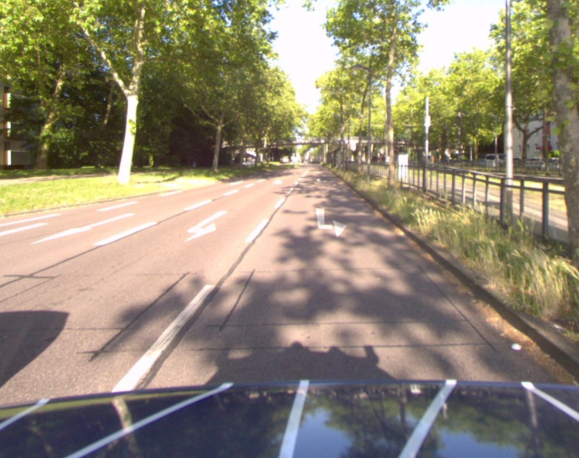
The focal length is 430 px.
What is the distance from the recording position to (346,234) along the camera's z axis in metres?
9.58

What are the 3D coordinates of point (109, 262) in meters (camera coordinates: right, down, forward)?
(-3.19, 0.55, 7.95)

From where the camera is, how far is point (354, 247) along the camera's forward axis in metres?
8.29

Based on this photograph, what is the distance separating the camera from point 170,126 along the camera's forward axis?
45053 millimetres

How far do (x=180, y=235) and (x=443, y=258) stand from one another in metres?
6.10

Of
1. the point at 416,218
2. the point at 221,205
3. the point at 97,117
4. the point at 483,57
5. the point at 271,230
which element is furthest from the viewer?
the point at 97,117

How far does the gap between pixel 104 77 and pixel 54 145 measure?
28.9ft

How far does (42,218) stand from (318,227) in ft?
29.7

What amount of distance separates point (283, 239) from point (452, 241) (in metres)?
3.44

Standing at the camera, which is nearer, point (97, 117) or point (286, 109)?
point (97, 117)

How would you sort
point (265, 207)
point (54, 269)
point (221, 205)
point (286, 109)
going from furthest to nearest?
point (286, 109), point (221, 205), point (265, 207), point (54, 269)

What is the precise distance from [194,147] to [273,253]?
174ft

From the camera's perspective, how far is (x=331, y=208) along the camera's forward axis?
46.8 ft

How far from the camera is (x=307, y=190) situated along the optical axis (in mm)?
22188

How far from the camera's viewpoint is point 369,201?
1464 cm

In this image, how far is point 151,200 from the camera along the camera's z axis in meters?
19.1

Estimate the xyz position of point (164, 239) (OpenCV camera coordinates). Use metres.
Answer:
(-2.84, 0.18, 10.08)

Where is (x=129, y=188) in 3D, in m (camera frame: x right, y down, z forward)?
(-8.04, -2.11, 21.95)

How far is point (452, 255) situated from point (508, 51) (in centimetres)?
392

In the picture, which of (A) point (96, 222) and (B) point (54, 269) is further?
(A) point (96, 222)

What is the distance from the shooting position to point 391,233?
9451 millimetres

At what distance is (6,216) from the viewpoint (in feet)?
44.8
